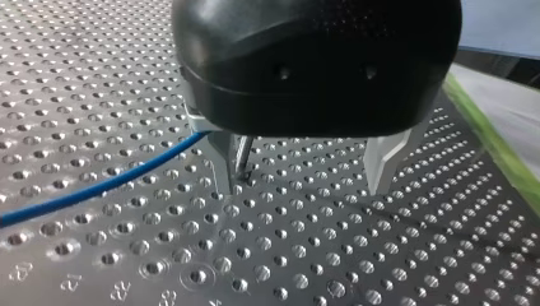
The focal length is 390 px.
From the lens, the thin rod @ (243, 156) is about 0.246 m away.
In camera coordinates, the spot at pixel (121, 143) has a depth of 0.246 m.
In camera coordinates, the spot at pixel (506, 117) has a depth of 0.542 m.
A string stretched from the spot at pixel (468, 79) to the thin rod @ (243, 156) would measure 0.556 m.
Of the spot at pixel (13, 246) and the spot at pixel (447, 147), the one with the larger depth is the spot at pixel (447, 147).
